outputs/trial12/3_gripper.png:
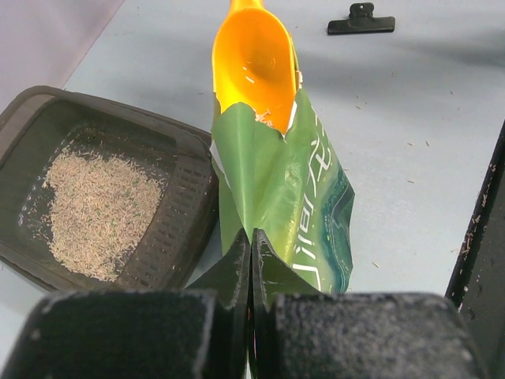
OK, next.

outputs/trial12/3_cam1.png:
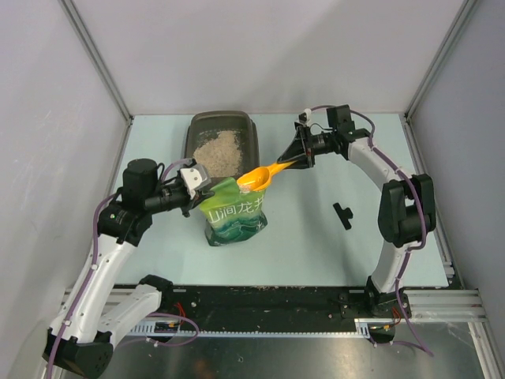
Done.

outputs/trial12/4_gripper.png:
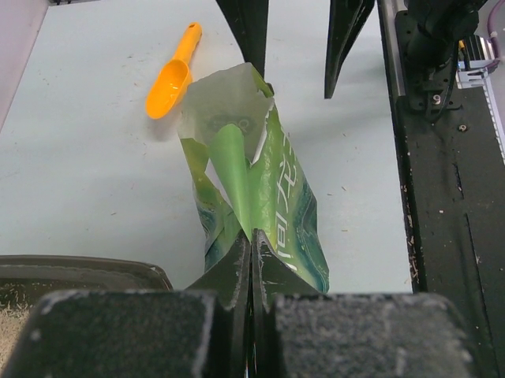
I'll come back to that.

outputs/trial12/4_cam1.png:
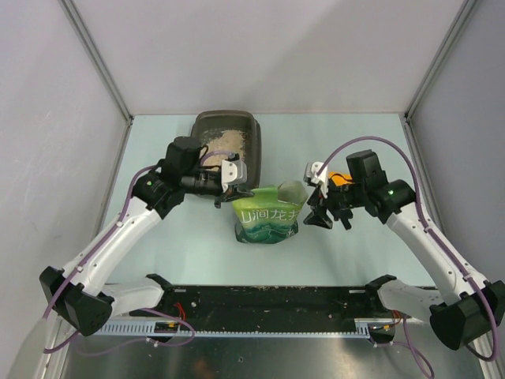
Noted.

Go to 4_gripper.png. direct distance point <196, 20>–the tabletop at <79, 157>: 34.2 cm
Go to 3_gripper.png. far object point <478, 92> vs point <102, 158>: Point <102, 158>
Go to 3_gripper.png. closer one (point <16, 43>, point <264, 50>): Point <264, 50>
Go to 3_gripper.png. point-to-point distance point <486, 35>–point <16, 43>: 73.1 cm
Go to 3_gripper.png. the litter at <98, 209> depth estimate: 46.5 cm
